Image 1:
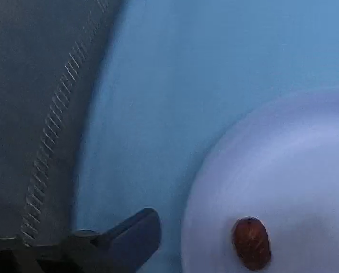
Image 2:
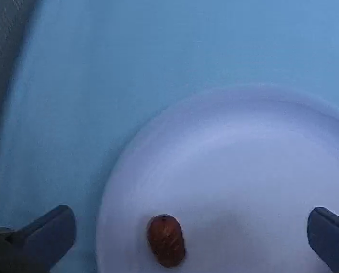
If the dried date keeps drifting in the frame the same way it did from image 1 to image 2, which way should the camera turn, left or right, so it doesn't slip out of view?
Left.
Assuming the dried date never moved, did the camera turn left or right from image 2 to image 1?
Left.
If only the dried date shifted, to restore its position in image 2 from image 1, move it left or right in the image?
Left.
